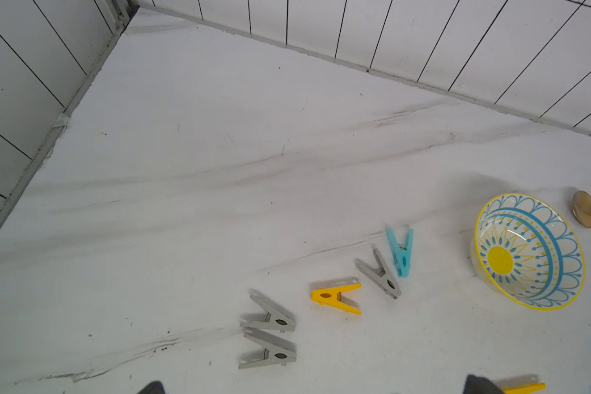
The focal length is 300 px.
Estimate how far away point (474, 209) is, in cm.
39.0
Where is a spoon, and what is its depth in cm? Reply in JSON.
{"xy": [585, 213], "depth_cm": 39.9}
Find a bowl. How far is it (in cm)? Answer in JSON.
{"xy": [525, 248], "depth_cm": 36.1}
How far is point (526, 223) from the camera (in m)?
0.356
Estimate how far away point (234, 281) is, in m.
0.323
